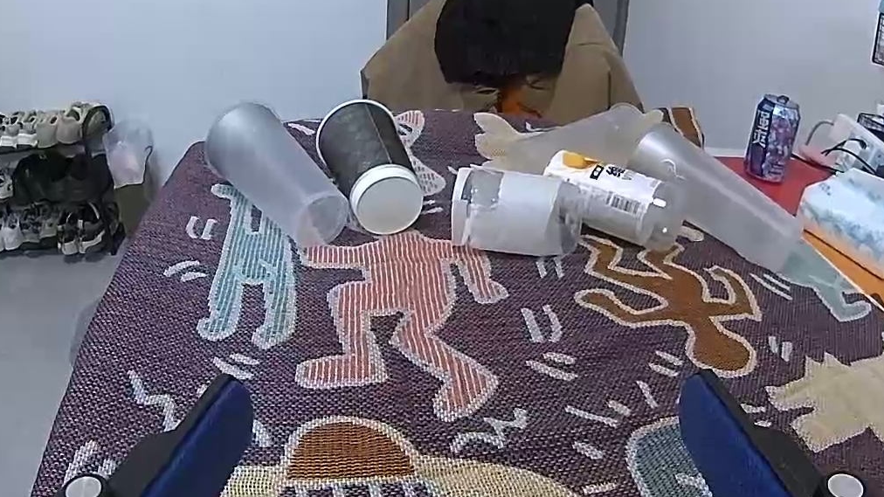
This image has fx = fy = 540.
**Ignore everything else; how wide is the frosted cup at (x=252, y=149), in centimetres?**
about 6.7 centimetres

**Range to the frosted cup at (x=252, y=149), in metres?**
about 0.452 metres

